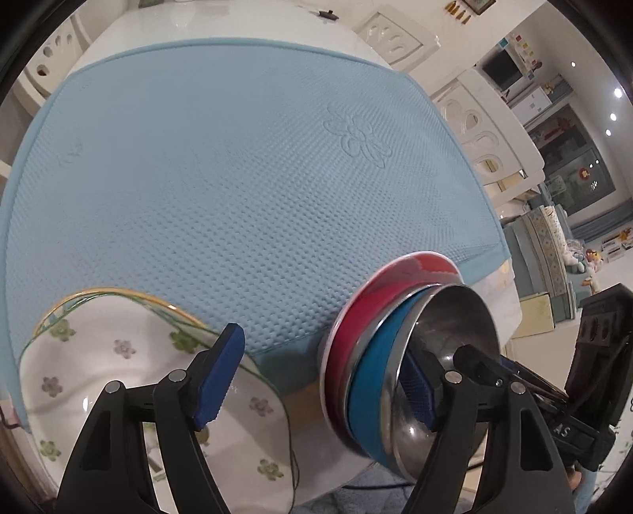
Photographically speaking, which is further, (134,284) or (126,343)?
(134,284)

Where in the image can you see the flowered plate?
[118,375]

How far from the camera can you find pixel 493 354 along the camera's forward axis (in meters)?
0.13

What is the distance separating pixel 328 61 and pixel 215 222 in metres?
0.36

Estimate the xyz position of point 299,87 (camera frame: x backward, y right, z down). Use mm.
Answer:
(-255, -20, -226)

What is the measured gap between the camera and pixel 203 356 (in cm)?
8.0

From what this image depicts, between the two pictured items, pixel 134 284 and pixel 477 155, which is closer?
pixel 134 284

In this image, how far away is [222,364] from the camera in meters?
0.08

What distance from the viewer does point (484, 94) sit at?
0.36 meters

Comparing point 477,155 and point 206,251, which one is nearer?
point 206,251

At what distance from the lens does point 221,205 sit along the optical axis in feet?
0.57

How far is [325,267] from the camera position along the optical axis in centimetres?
19.4

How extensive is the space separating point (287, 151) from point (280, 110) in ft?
0.21

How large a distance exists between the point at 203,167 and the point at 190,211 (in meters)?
0.04

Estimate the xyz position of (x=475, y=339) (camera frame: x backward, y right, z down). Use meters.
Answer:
(-0.133, 0.111, 0.054)

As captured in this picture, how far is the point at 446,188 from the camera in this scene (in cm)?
31.0

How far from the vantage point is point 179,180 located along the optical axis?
0.544ft

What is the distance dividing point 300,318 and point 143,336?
110mm
